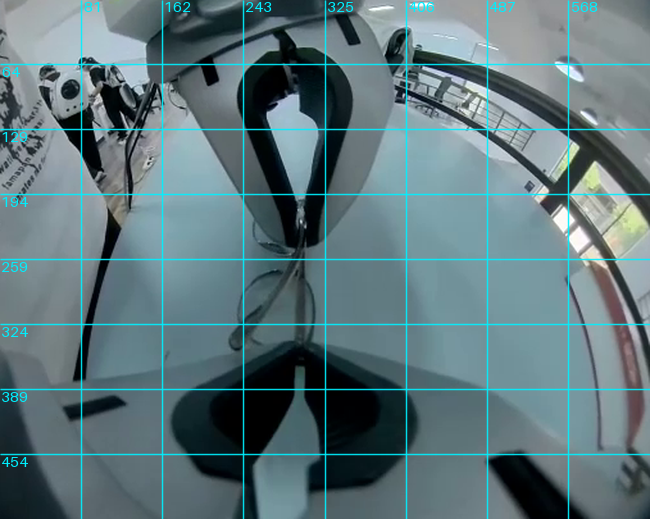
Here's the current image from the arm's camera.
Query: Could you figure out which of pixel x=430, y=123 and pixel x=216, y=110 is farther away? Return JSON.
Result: {"result": "pixel x=430, y=123"}
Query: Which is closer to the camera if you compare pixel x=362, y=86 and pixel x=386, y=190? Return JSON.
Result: {"result": "pixel x=362, y=86"}
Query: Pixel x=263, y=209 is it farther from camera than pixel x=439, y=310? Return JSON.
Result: {"result": false}
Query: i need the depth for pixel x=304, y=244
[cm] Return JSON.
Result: {"result_cm": 10.0}
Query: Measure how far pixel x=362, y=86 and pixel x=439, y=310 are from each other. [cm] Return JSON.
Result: {"result_cm": 16.5}
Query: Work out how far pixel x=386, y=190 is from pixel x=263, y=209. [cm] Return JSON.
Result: {"result_cm": 19.8}
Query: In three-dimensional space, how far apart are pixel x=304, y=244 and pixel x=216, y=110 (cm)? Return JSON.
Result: {"result_cm": 7.6}
